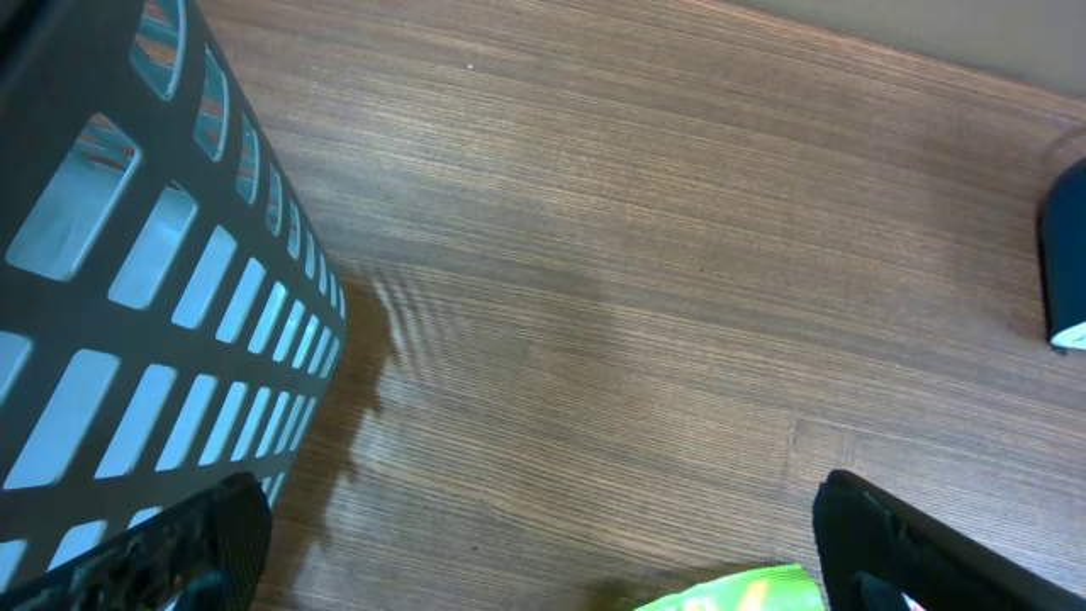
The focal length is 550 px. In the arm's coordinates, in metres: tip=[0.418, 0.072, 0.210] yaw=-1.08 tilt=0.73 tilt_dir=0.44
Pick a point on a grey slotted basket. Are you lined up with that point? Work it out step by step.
Grey slotted basket: pixel (175, 304)
Going straight down, the gripper lands at: (522, 474)
Offset right in the picture ≈ -0.087 m
Offset up in the picture ≈ 0.043 m
Picture right, in the arm's axes = (cos(yaw), sin(yaw)) = (cos(-1.08), sin(-1.08)) = (0.471, -0.882)
Picture up, in the arm's axes = (-sin(yaw), cos(yaw)) = (0.882, 0.471)
Move = offset right × picture right + offset up × picture up = -0.087 × (0.471, -0.882) + 0.043 × (0.882, 0.471) = (-0.003, 0.097) m
Goal = tip + move = (0.418, 0.072) + (-0.003, 0.097) = (0.415, 0.169) m
Distance to move = √((-0.003)² + 0.097²) = 0.097 m
Lined up (within 0.02 m)? 0.097 ≥ 0.02, so no
